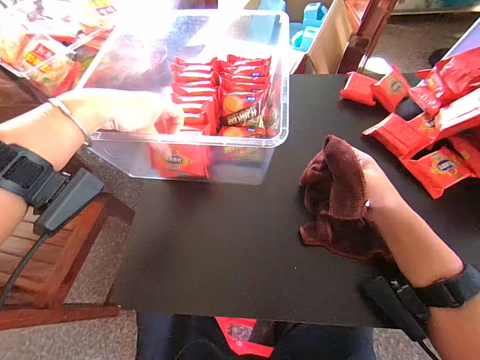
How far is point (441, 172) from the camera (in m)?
0.361
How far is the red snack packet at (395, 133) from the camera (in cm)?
40.7
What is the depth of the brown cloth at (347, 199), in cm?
31.0
